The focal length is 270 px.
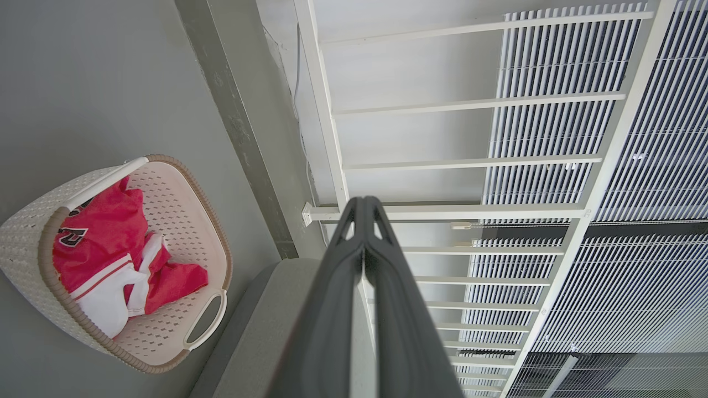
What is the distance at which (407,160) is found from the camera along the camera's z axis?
44.05 inches

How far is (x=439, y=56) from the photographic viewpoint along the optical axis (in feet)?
2.890

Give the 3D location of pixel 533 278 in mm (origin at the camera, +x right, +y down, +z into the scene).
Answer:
(752, 369, 1100)

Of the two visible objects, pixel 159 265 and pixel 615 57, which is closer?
pixel 159 265

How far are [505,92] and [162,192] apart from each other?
0.827 meters

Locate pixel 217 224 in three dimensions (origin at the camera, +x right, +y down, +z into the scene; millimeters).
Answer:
(-239, 60, 474)

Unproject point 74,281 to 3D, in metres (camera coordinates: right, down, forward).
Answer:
(-0.349, 0.115, 0.319)

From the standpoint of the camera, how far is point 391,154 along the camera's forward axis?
1.112 meters

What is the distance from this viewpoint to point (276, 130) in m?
0.845

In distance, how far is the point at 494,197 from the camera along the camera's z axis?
0.925m

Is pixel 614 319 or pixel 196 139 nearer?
pixel 196 139

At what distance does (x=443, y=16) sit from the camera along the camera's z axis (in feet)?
2.624

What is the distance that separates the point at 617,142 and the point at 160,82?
1.135 m

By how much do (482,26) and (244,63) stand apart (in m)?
0.585

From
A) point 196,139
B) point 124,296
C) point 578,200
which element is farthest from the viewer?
point 578,200

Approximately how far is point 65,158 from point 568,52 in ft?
3.398

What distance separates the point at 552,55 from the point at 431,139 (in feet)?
1.513

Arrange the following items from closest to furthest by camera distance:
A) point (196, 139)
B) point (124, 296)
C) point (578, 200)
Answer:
1. point (124, 296)
2. point (196, 139)
3. point (578, 200)

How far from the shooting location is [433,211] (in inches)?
38.07

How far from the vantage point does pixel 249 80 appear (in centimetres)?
70.8

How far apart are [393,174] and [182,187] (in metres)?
0.832

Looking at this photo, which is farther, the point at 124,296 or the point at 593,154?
the point at 593,154

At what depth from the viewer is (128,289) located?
401 millimetres
